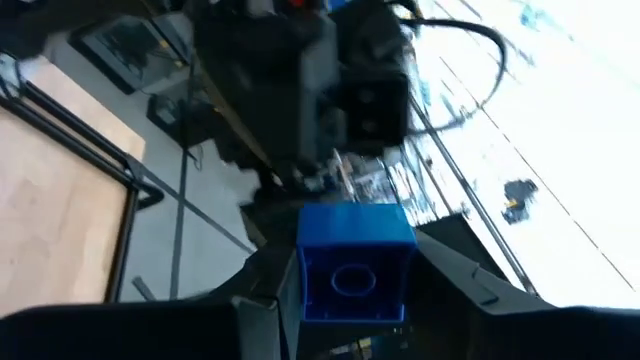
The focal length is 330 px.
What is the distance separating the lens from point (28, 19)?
0.462 meters

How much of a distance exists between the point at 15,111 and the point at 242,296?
2.504 feet

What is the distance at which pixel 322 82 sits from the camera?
14.4 cm

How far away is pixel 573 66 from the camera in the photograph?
2.449 metres

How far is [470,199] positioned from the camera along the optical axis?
3.470m

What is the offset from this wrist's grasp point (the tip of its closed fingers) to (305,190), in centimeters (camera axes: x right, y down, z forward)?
(-2.0, -1.4, 7.2)

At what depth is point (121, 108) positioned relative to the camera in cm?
212.1

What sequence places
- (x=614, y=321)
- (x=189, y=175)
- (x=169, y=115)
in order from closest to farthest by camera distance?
(x=614, y=321) → (x=169, y=115) → (x=189, y=175)

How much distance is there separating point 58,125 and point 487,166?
12.173 feet

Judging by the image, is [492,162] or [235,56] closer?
[235,56]

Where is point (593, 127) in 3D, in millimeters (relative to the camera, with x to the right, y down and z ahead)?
(2125, -435, 2510)

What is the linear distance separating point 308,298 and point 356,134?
0.434 ft

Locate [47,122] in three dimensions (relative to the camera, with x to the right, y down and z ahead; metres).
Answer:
(-0.534, -0.118, 0.624)

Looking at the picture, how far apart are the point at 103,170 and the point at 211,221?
2.154 m

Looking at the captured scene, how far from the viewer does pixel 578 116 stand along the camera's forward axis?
8.492 feet

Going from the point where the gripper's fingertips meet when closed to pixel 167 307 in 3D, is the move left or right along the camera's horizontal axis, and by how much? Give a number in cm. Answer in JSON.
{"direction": "left", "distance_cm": 2.7}

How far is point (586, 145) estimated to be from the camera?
2.630 meters

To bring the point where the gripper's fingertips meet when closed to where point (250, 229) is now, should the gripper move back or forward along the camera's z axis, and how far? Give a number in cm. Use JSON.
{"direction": "forward", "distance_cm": 5.9}

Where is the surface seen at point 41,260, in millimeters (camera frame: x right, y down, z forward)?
(-465, 128, 531)

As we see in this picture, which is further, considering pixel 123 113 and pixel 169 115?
pixel 169 115

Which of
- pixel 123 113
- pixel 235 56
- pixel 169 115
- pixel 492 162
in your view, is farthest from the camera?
pixel 492 162

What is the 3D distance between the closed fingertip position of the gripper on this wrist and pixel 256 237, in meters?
0.072

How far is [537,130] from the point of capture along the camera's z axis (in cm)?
299.8

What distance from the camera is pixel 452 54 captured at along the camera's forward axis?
3680mm

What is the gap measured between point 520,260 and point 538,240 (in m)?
0.262

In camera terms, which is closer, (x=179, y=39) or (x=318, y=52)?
(x=318, y=52)

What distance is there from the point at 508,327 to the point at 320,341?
57.23 inches
